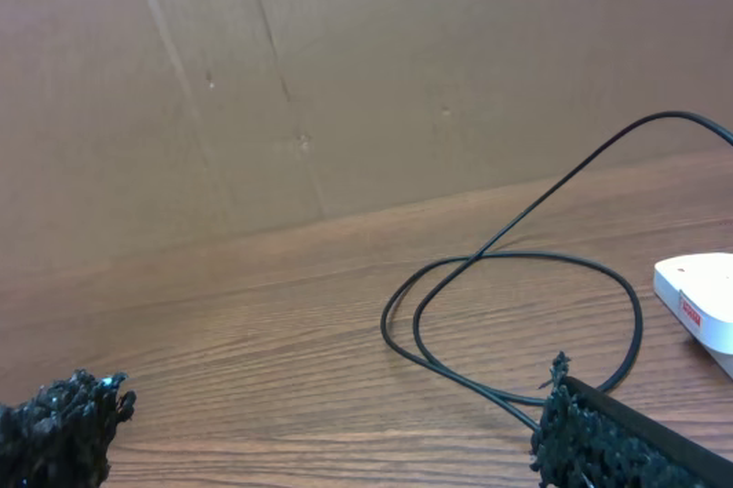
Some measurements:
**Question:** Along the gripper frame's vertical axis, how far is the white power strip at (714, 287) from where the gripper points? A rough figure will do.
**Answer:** Down by 8cm.

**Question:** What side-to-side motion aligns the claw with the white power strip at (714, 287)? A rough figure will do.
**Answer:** Right by 25cm.

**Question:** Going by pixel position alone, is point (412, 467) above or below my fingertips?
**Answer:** Below.

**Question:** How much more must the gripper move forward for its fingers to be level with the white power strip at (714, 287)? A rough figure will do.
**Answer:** 18cm.

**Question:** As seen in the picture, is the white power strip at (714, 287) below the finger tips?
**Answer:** No.

